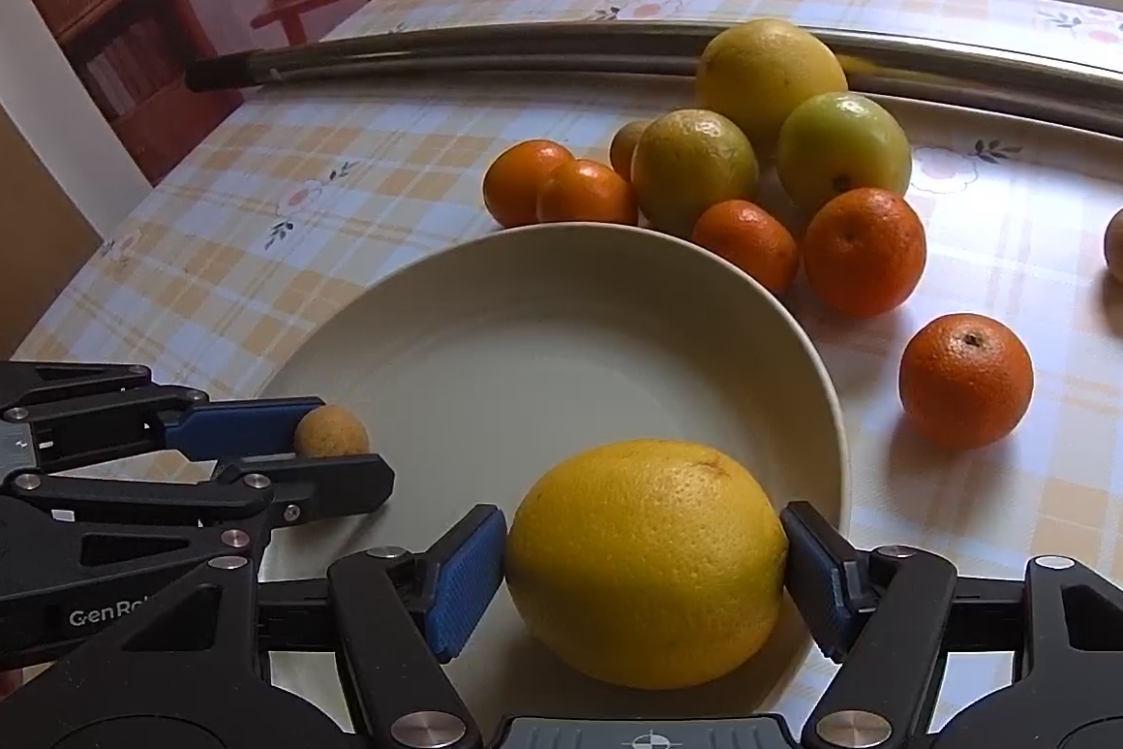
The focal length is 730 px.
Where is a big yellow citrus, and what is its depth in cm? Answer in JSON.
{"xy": [648, 563], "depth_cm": 11.4}
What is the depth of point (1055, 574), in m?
0.081
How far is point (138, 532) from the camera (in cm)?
12.8
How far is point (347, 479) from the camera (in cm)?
19.7
